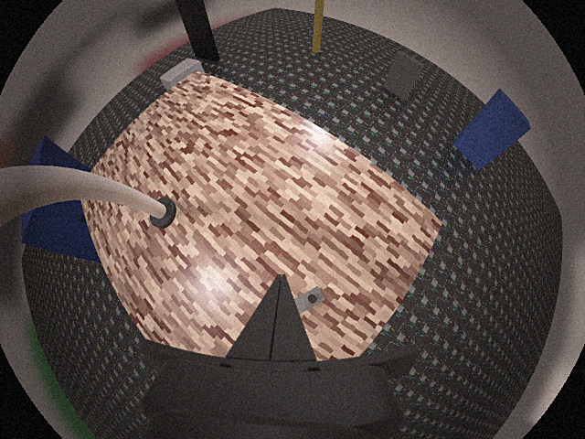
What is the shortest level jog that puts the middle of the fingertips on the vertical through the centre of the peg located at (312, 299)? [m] 0.069m.
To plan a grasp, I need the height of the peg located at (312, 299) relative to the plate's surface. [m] 0.024m.
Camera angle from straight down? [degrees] 16 deg.
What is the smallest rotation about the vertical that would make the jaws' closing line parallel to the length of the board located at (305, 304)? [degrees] 28 deg.
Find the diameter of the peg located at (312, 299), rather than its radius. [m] 0.018m.
